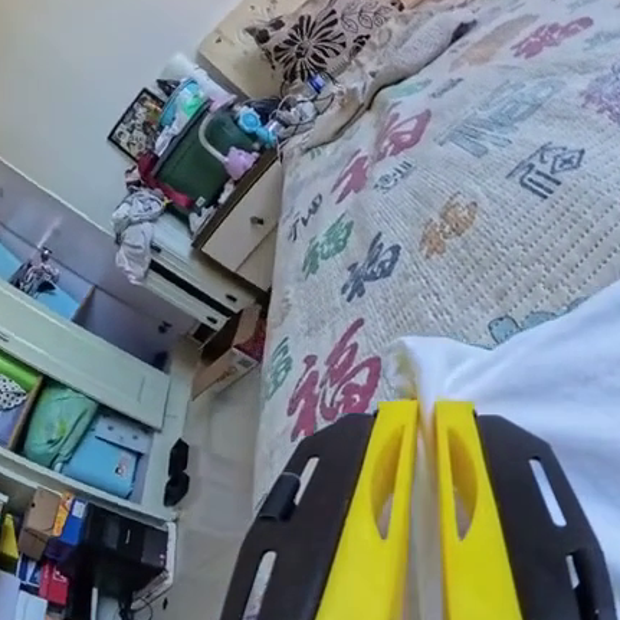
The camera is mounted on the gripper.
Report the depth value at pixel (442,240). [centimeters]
35.9 centimeters
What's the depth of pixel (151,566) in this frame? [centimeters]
154.6 centimeters
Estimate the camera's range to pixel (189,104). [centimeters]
177.1 centimeters
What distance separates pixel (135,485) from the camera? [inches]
78.4 inches
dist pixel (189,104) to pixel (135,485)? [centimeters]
187.9 centimeters
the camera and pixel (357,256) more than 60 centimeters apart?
No
